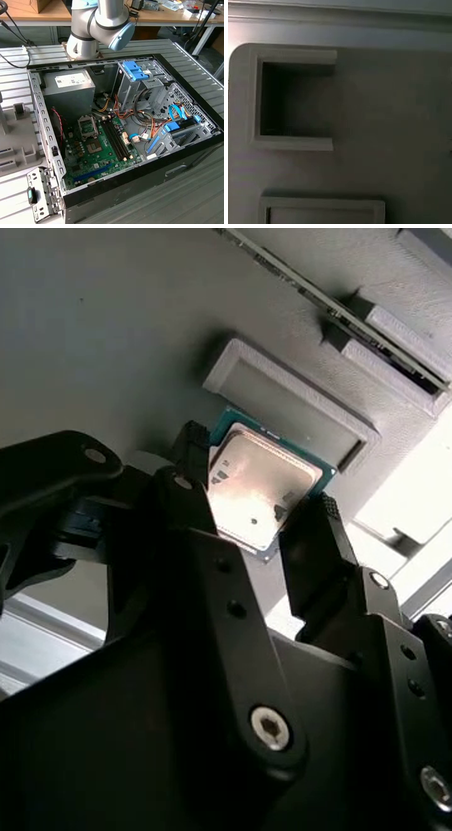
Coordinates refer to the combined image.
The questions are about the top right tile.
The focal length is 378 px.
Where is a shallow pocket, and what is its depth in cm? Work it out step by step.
Pixel: (325, 218)
Opposite edges: (258, 218), (384, 222)
Size in pixels = sqrt((384 - 258)^2 + (222 - 218)^2) = 126 px
Actual size: about 5.7 cm
Distance from the camera = focal length * actual size / size in pixels = 378 * 5.7 / 126 = 17.1 cm
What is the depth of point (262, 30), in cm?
18.7
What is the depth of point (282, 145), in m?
0.14
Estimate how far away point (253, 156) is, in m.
0.18
